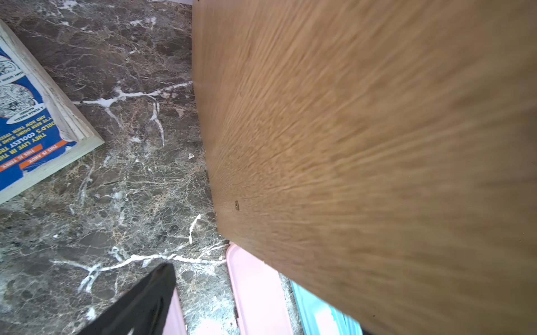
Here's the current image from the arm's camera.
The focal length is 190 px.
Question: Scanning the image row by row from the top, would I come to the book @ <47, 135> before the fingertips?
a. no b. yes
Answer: b

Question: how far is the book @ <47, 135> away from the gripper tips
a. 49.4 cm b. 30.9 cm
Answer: b

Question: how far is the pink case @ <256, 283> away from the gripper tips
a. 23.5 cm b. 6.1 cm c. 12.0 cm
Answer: a

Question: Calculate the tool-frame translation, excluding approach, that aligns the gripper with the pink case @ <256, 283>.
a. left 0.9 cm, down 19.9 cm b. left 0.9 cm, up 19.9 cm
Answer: a

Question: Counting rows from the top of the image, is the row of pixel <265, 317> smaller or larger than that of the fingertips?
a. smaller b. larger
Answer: b

